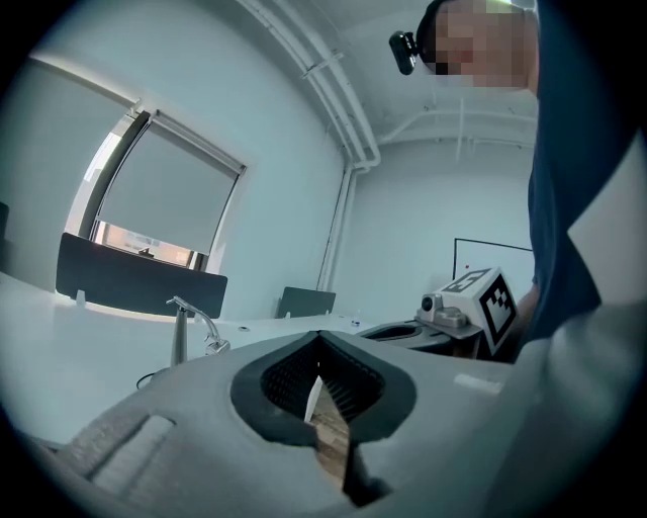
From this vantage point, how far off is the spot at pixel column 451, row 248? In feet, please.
Seen from the camera, the spot at pixel column 451, row 248 lies at a depth of 4.5 ft.
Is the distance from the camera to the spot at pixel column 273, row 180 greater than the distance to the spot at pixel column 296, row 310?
No
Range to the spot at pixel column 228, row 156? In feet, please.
The picture puts the spot at pixel column 228, row 156 at a depth of 2.8 ft.
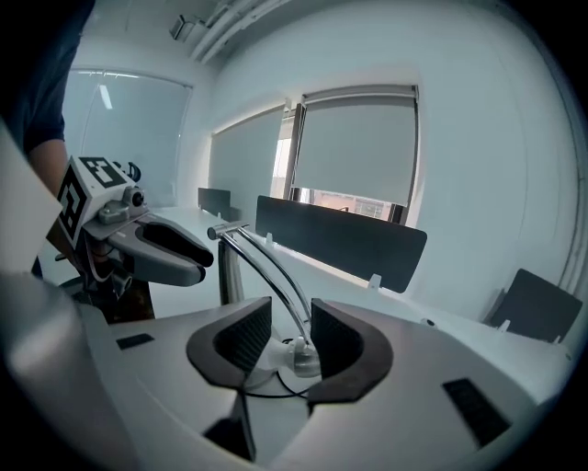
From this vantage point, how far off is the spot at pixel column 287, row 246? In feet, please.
Seen from the camera, the spot at pixel column 287, row 246 lies at a depth of 2.3 ft.
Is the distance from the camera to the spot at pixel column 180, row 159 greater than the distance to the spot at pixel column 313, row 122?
Yes
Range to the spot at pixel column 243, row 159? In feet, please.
The picture puts the spot at pixel column 243, row 159 at a depth of 3.7 ft.
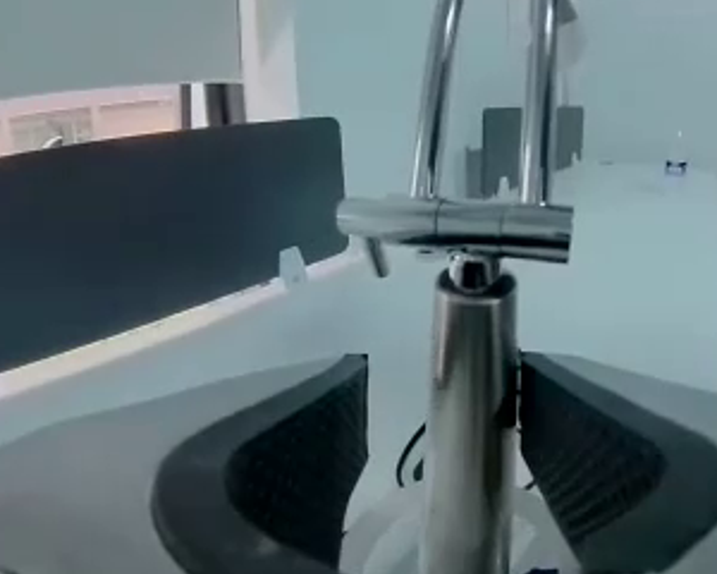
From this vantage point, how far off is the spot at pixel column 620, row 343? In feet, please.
Seen from the camera, the spot at pixel column 620, row 343 lies at a depth of 1.2 ft.
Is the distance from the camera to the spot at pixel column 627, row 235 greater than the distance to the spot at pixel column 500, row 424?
Yes
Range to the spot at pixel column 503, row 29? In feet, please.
The picture puts the spot at pixel column 503, row 29 at a depth of 3.0 ft.
